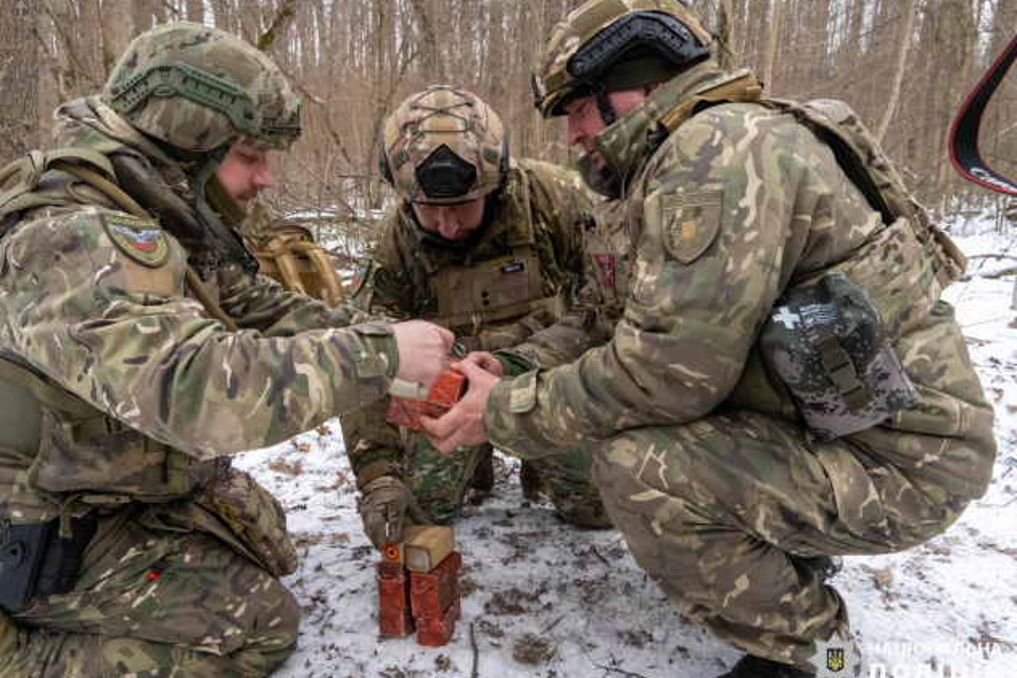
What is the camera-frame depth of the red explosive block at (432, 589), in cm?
238.3
